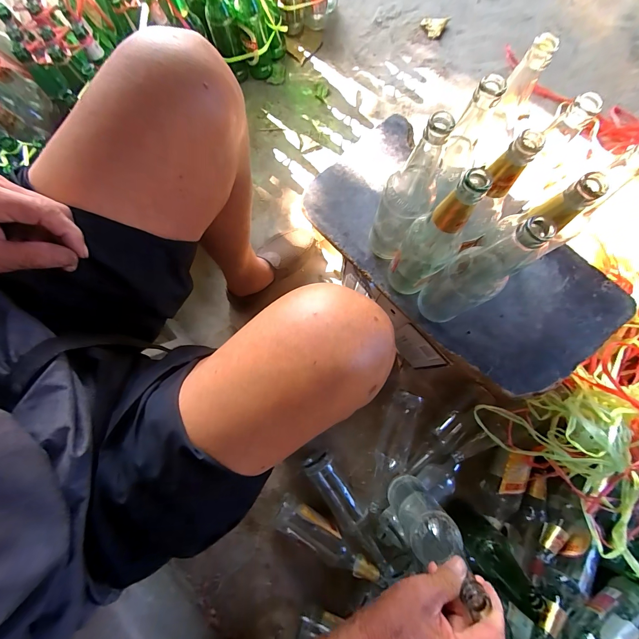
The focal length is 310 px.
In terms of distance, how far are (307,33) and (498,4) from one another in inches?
24.79

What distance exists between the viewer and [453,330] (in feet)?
1.712

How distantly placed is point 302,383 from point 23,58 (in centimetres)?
92.3

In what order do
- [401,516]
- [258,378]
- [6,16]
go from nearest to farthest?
[258,378]
[401,516]
[6,16]

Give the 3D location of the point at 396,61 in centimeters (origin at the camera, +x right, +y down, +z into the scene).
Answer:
(23.2, -78.2, 92.5)

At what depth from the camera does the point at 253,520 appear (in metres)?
0.697

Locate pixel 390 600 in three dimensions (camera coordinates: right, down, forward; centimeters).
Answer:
(7.1, 28.1, 30.5)

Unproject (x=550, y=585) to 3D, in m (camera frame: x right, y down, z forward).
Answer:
(0.449, 0.517, 0.595)

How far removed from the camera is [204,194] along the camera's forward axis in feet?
1.176

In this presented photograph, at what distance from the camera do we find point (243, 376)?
0.758 feet

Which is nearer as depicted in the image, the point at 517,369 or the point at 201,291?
the point at 517,369

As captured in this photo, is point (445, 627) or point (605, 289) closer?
point (445, 627)

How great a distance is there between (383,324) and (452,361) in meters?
0.333

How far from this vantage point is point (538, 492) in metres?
0.652

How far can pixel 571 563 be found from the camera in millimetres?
627

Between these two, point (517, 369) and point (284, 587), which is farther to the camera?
point (284, 587)

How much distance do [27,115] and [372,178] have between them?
79.6 centimetres

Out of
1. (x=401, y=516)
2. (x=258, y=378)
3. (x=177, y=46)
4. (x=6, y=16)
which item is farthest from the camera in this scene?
(x=6, y=16)

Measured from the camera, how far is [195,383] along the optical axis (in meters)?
0.263

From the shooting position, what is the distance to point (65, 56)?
613 mm

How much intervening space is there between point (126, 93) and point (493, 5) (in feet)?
4.253

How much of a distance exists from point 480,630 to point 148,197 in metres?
0.542

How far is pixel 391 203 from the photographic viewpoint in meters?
0.402
